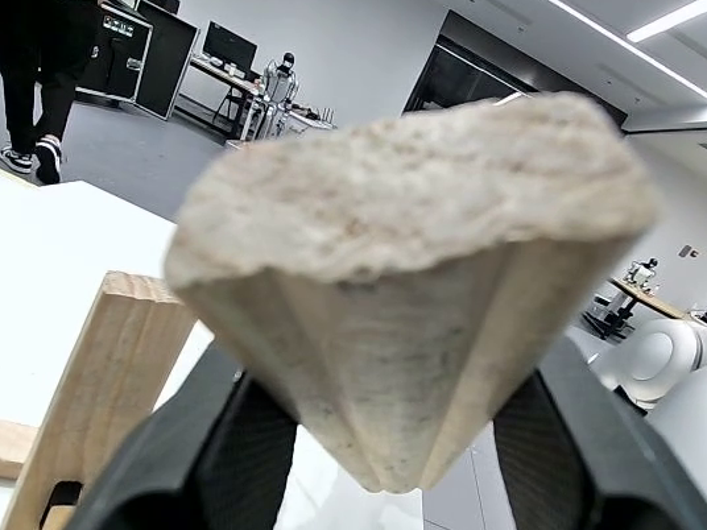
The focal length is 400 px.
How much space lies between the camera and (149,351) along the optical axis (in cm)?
17.0

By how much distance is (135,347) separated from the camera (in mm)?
168

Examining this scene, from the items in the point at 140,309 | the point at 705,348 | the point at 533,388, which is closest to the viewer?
the point at 533,388

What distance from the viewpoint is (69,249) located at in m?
0.58

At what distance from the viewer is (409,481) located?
11.1cm

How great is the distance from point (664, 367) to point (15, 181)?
0.89 meters

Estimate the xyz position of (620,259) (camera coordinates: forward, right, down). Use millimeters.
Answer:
(42, 30, -1)

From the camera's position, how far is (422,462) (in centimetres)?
9.4

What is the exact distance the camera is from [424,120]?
54 mm

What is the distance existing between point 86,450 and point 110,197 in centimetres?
70.4

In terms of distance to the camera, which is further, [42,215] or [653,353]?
[42,215]

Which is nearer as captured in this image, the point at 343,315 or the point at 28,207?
the point at 343,315

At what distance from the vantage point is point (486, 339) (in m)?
0.05

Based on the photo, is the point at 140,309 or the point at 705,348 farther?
the point at 705,348

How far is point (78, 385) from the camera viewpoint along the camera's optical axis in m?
0.17

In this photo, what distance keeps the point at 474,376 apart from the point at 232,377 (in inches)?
1.53

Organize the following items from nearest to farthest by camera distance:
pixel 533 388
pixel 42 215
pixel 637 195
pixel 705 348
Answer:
1. pixel 637 195
2. pixel 533 388
3. pixel 705 348
4. pixel 42 215

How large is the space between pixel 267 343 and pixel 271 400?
21 millimetres

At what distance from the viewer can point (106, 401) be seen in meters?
0.17

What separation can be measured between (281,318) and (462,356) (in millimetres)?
26

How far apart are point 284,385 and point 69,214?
73.9 centimetres

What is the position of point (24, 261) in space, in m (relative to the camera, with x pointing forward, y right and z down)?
(0.523, -0.398, -0.002)

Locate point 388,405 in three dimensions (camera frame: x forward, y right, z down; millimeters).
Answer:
(65, 6, 23)
